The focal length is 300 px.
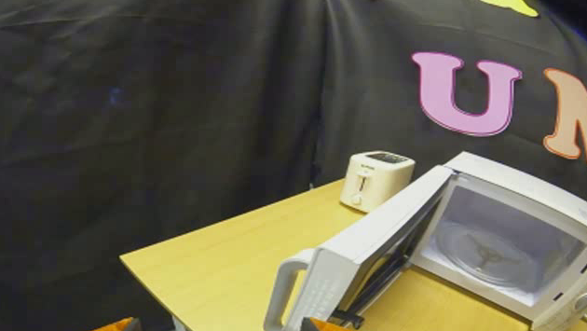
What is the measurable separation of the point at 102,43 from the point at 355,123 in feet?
2.473

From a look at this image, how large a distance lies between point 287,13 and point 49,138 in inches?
29.44

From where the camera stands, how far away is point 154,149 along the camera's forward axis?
2.027 feet

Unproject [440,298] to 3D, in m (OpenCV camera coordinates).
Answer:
(0.259, 0.227, 0.406)

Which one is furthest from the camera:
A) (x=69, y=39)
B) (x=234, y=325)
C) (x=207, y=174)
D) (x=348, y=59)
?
(x=348, y=59)

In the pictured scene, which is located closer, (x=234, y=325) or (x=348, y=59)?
(x=234, y=325)

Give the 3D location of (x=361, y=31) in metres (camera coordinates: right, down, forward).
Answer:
(0.247, -0.507, 0.882)

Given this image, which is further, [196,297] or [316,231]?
[316,231]

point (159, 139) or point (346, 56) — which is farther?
point (346, 56)

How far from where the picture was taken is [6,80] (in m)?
0.344

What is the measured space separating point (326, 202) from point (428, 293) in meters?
0.392

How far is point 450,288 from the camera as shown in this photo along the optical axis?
1.423ft

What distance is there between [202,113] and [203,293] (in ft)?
1.579

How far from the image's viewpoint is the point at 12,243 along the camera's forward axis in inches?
15.57

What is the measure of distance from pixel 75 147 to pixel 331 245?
565 mm

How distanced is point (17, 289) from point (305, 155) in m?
0.969

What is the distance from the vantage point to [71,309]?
0.514 m

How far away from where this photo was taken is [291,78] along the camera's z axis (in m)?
0.874

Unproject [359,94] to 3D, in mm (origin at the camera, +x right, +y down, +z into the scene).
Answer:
(220, -263, 932)

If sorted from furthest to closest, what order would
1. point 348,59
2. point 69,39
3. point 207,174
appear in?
point 348,59
point 207,174
point 69,39

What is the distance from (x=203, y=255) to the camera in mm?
461

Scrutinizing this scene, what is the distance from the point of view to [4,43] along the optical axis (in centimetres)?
31.6

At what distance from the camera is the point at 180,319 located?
31.1cm
